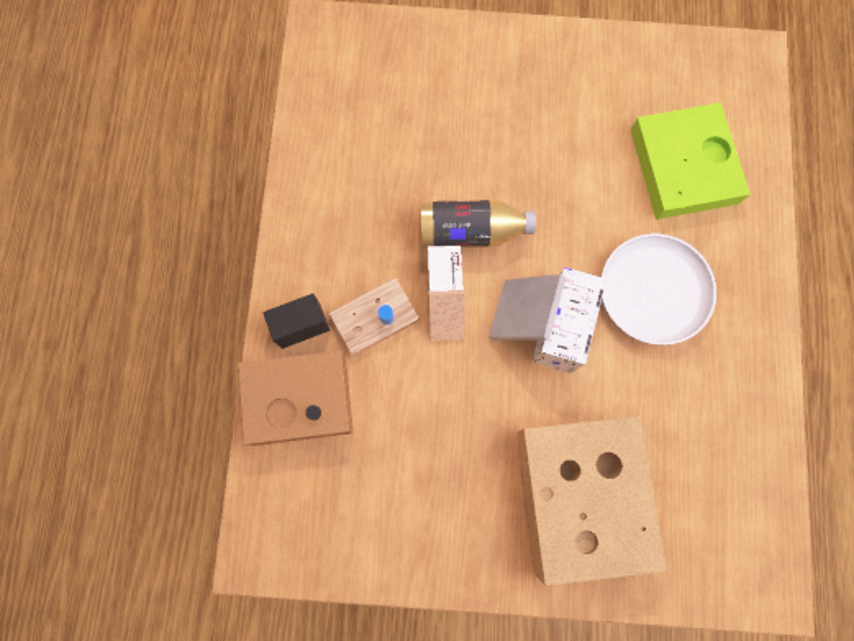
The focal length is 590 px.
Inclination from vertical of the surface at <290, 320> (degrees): 90
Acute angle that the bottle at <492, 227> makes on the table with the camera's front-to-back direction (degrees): 88
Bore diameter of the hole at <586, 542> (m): 0.027
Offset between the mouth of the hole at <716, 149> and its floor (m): 0.013
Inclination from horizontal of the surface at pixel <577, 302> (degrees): 0
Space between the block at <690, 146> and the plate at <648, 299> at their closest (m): 0.030
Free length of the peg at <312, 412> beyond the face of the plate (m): 0.008
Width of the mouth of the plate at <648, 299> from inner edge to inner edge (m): 0.146
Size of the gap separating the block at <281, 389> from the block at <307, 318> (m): 0.020
